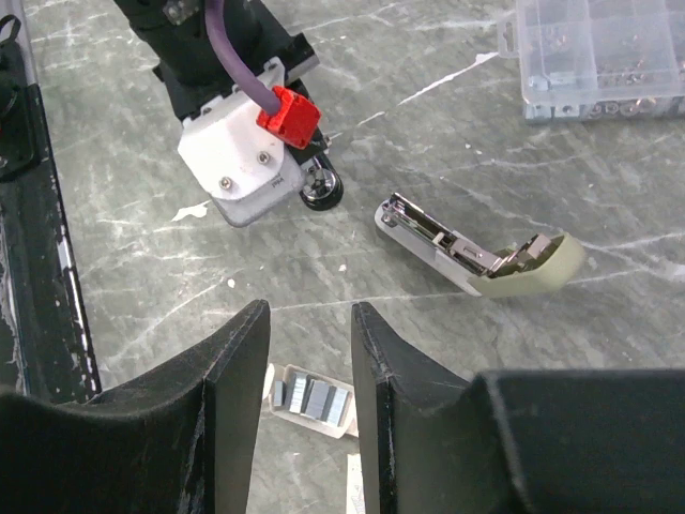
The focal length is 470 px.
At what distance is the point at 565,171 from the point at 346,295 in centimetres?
19.6

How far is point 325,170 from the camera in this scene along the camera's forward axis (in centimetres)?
39.4

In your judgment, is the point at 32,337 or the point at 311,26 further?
the point at 311,26

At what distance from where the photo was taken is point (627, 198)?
0.349 metres

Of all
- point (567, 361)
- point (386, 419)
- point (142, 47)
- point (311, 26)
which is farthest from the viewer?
point (142, 47)

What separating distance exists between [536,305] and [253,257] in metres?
0.224

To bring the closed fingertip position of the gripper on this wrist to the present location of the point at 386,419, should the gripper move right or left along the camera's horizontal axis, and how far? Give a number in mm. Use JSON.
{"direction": "right", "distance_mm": 17}

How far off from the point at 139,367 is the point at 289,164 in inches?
10.24

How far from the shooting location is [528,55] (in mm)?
366

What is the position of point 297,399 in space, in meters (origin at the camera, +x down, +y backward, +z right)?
(0.102, -0.333, -0.033)

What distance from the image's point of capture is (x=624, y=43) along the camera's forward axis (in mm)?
349

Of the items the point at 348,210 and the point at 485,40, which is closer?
the point at 348,210

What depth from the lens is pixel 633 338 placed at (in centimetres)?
31.7

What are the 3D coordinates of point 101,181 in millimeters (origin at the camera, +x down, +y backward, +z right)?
(-75, -453, -241)

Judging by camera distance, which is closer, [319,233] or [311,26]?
[319,233]

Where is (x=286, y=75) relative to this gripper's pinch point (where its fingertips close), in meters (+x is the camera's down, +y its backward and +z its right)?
(-0.111, -0.089, -0.018)

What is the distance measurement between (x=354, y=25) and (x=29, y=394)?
44.9 cm

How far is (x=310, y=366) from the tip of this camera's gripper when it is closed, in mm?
213

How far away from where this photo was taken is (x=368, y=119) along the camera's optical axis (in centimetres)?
41.7

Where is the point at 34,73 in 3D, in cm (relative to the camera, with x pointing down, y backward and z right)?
(-21.6, -52.8, -36.2)

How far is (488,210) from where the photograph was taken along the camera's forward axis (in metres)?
0.366

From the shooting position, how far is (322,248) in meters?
0.382

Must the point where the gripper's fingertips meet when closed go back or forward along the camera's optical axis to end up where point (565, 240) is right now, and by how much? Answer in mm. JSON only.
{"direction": "forward", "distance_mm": 84}

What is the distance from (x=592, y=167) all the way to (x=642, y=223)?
5.5 cm

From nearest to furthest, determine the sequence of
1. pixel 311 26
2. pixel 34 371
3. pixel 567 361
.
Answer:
pixel 567 361 < pixel 34 371 < pixel 311 26

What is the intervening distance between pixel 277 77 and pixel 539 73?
0.768ft

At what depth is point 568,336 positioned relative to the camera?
0.325 m
